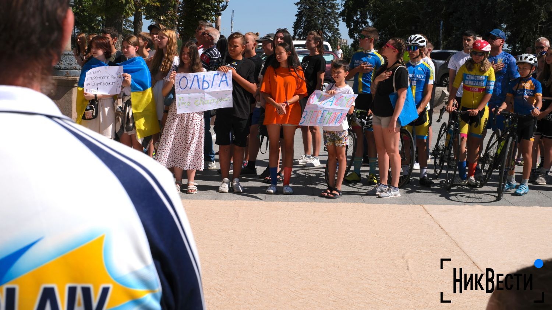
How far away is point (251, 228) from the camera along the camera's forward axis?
5.68 meters

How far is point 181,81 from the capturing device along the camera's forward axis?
284 inches

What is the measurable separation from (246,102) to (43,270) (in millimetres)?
6570

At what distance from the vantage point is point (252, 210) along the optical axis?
21.1ft

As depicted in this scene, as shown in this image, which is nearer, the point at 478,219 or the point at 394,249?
the point at 394,249

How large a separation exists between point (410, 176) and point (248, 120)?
8.76 feet

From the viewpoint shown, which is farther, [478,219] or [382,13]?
[382,13]

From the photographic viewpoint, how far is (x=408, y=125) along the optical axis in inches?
313

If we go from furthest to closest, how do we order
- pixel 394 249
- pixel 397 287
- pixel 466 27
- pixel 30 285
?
pixel 466 27, pixel 394 249, pixel 397 287, pixel 30 285

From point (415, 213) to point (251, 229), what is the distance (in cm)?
198

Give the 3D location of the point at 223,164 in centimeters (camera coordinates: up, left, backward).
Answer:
(-13, 69, -755)

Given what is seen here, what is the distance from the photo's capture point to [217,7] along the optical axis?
98.1 ft

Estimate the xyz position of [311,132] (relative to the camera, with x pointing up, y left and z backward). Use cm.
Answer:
(39, -61, -993)

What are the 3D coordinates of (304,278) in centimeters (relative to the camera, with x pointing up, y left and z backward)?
(-94, -22, -436)

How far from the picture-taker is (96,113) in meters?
7.29

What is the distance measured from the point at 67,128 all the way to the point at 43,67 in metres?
0.13

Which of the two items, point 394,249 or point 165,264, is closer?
point 165,264

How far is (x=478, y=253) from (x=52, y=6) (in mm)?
4722

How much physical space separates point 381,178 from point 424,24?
47.6 meters

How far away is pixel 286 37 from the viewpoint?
7.47 m

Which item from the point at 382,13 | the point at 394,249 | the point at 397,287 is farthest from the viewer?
the point at 382,13

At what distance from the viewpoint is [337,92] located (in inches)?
289

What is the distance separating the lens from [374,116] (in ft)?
23.8
